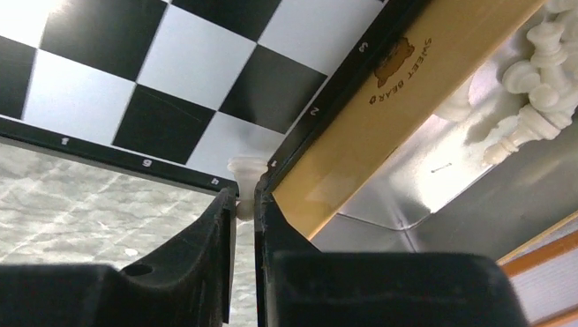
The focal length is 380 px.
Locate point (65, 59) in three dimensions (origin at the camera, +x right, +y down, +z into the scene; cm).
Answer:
(-7.3, -3.4, 11.9)

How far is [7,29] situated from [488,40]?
0.467 ft

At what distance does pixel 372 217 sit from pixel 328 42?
0.139 m

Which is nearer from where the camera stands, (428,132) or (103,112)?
(103,112)

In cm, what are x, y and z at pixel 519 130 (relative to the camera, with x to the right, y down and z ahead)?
(11.3, -1.7, 19.5)

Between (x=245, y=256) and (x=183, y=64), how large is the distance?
157 millimetres

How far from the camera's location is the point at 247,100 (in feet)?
0.480

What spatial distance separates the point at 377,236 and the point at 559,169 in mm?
109

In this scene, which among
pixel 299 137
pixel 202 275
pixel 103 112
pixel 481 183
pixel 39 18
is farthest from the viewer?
pixel 481 183

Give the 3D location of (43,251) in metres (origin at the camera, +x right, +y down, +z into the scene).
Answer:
(-0.140, 0.051, 0.210)

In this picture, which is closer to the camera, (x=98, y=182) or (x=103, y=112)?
(x=103, y=112)

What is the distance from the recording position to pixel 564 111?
183mm

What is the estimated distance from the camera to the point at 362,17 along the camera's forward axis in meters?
0.132

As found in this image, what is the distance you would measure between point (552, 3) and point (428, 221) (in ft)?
0.463

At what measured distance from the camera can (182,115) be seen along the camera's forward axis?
0.144m

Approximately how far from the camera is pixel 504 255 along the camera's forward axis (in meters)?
0.209

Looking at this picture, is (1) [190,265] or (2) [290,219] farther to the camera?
(2) [290,219]

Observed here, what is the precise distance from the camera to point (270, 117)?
0.507ft

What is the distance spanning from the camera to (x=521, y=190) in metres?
0.214

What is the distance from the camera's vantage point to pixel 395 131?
0.133 meters

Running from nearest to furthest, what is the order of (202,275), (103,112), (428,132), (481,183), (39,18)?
(202,275) < (39,18) < (103,112) < (428,132) < (481,183)

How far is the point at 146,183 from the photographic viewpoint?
0.189m
